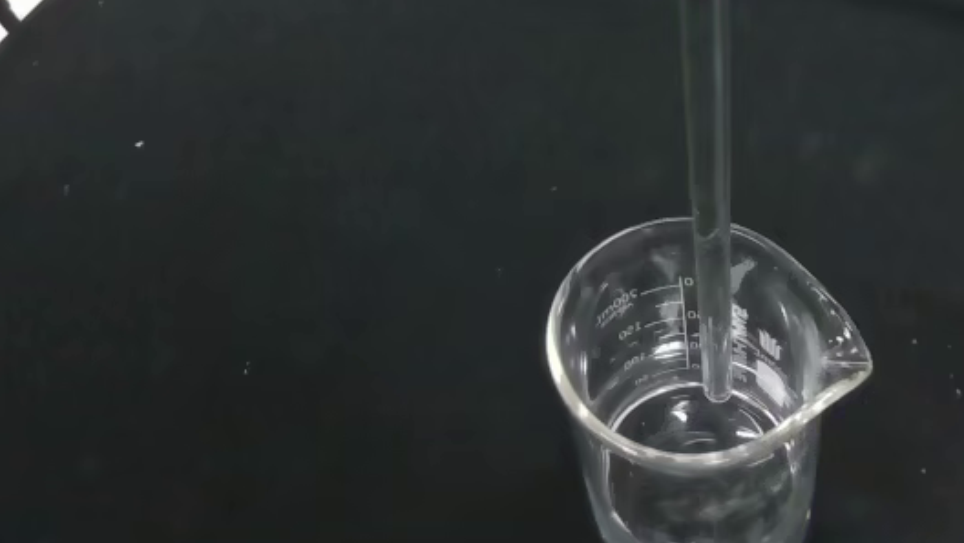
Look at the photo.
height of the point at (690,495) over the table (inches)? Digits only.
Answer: 3.0
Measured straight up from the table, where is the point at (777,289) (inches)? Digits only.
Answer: 3.4
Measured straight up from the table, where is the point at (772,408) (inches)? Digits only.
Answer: 1.2
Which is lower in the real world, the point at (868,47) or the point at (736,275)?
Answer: point at (868,47)
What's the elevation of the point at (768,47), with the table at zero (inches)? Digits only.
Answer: 0.0
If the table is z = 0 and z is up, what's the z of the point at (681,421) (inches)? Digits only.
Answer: 0.7
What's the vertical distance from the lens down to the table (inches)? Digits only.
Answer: 13.3
